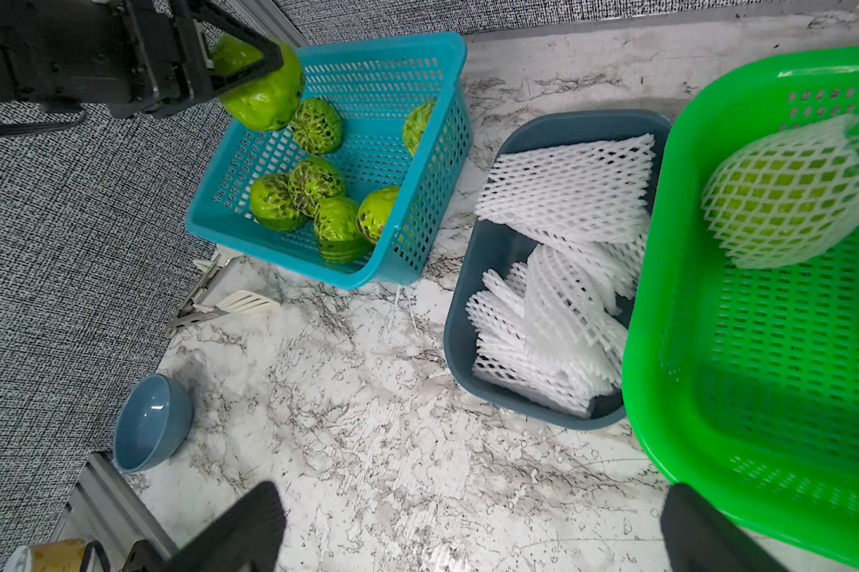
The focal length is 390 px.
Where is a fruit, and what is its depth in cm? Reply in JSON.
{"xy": [316, 121], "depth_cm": 53.5}
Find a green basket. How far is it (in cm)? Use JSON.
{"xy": [772, 416], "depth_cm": 27.4}
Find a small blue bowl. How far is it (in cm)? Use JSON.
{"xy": [154, 421], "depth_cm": 55.8}
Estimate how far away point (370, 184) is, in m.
0.540
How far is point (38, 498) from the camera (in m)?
0.599
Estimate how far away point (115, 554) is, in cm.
52.2
